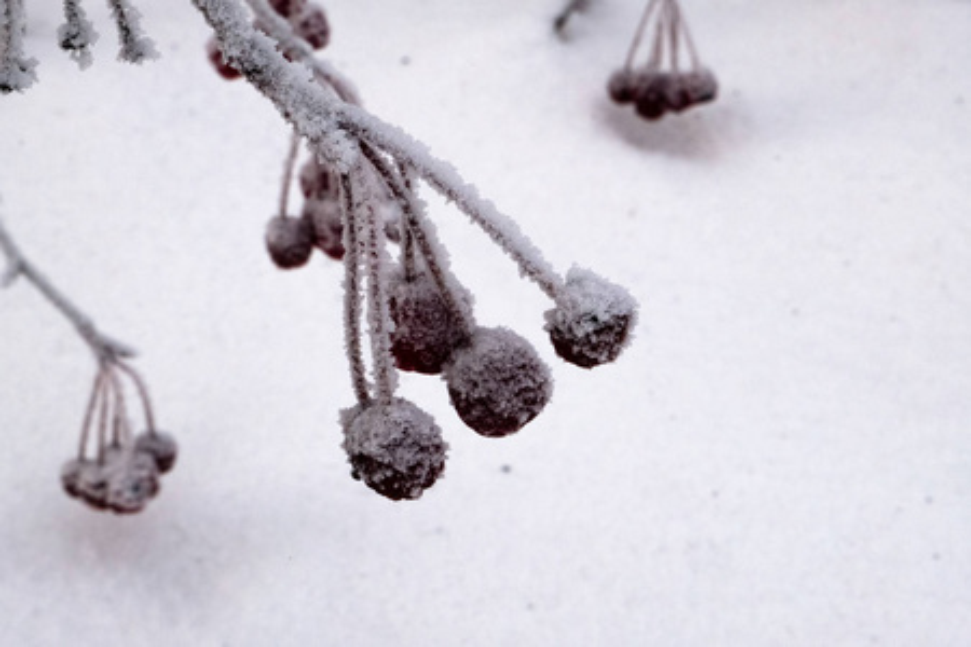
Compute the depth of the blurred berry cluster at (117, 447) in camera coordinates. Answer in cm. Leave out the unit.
30.1
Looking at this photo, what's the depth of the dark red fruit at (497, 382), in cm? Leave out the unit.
16.5
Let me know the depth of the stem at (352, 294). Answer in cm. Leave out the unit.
15.6
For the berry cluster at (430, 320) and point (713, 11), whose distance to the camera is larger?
point (713, 11)
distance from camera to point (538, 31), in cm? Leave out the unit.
37.3
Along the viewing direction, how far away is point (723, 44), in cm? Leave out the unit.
37.2
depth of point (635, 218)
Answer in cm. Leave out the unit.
33.5
